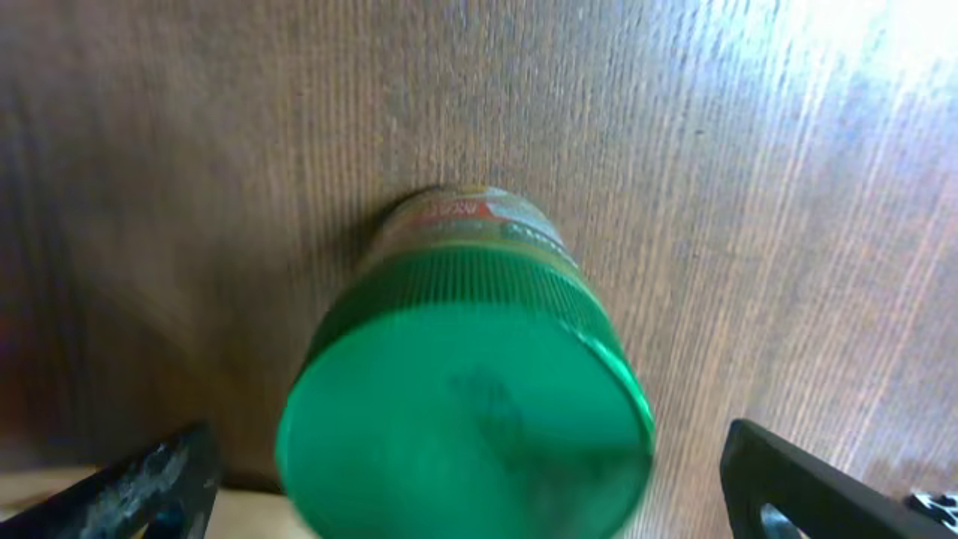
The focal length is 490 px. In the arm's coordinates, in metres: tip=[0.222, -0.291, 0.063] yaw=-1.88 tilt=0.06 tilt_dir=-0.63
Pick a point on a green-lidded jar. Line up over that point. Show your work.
Green-lidded jar: pixel (467, 427)
Going straight down, the gripper lands at: (473, 446)
Offset right in the image ≈ -0.001 m
Offset up in the image ≈ 0.012 m
Image right, in the arm's axes = (cos(yaw), sin(yaw)) = (cos(-1.88), sin(-1.88)) = (-0.304, -0.953)
Image up, in the arm's axes = (-sin(yaw), cos(yaw)) = (0.953, -0.304)
Move = offset right × image right + offset up × image up = -0.001 × (-0.304, -0.953) + 0.012 × (0.953, -0.304) = (0.012, -0.003) m
Goal = tip + move = (0.222, -0.291) + (0.012, -0.003) = (0.234, -0.294) m
Distance to move = √(0.012² + (-0.003)²) = 0.012 m
Lined up already (within 0.02 m)? 0.012 < 0.02, so yes
